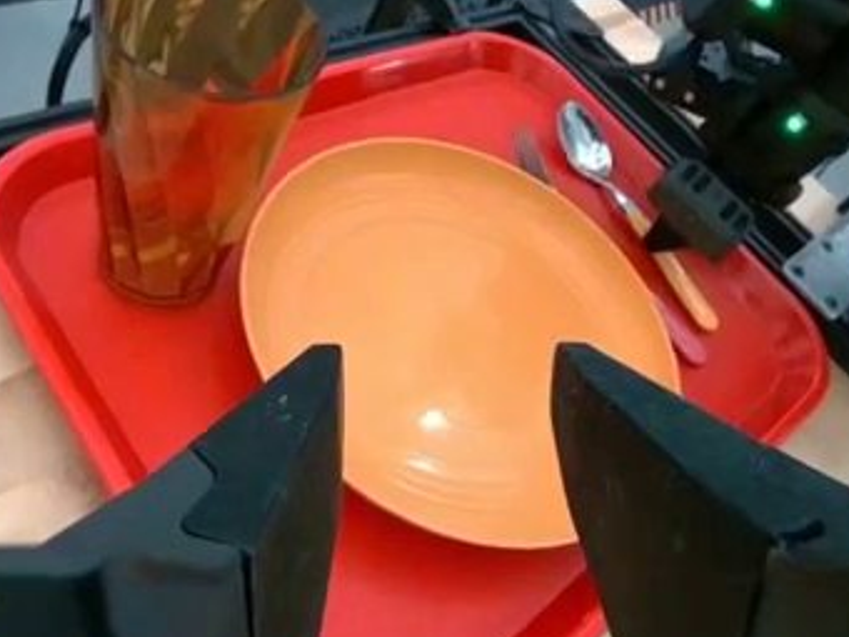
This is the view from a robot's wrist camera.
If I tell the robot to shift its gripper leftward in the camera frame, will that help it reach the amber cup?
yes

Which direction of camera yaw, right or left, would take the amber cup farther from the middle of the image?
right

